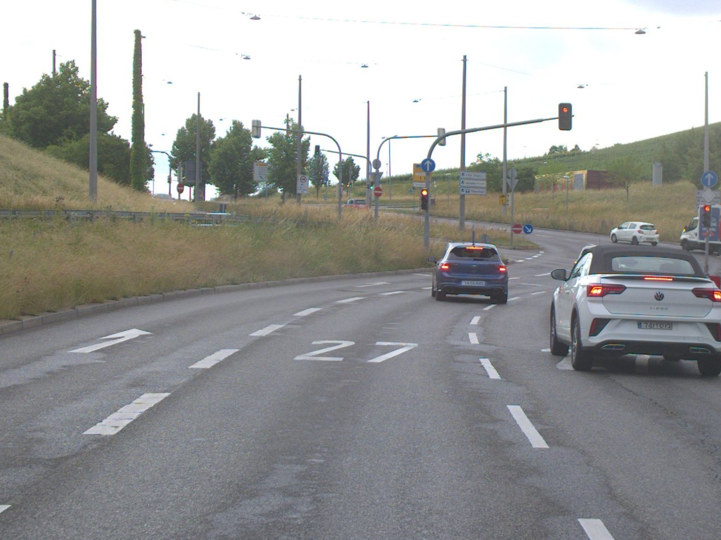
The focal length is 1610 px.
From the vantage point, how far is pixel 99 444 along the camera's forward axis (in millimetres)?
11644

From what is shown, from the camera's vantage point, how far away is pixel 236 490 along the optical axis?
9660 millimetres

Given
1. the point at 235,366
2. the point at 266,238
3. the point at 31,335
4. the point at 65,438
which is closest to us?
the point at 65,438

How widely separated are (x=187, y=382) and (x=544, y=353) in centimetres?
750

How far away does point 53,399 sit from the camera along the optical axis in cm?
1459

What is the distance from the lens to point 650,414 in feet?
48.3

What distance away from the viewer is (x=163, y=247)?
37.7 metres

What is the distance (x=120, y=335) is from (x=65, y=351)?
10.6ft

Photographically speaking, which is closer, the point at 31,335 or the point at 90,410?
the point at 90,410

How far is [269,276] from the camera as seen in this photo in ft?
145

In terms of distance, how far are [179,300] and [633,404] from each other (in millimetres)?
19030

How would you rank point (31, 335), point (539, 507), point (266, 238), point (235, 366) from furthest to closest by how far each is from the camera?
point (266, 238) → point (31, 335) → point (235, 366) → point (539, 507)

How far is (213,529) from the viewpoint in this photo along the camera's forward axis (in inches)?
328

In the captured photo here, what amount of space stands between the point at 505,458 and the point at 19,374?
7.21m

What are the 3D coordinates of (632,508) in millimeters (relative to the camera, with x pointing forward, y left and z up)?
(9295, -1576, -1371)

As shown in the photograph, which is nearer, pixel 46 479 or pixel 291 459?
pixel 46 479

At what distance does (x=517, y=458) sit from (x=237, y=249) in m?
32.1

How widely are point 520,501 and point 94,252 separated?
80.4 ft

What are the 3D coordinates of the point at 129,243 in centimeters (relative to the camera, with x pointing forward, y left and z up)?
(3815, 547, 63)

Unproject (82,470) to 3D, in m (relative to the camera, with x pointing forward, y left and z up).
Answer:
(10.39, 1.79, -1.28)

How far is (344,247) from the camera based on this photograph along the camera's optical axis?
53427 millimetres

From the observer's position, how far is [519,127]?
6307 cm

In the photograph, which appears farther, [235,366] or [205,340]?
[205,340]
